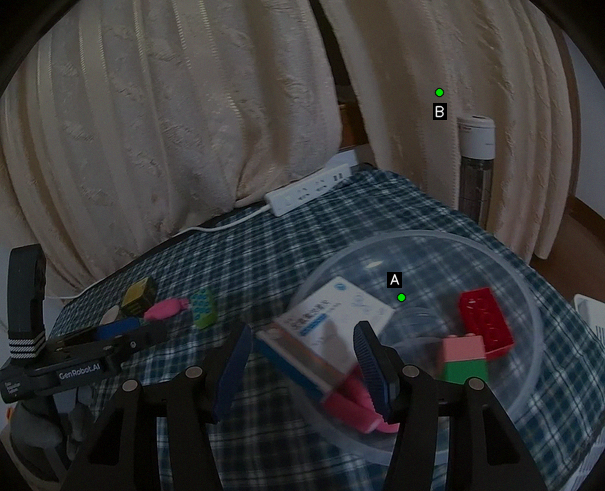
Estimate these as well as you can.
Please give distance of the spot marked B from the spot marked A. Straight line: 417 millimetres.
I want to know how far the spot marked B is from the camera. Estimated at 303 millimetres.
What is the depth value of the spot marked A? It's about 221 millimetres away.
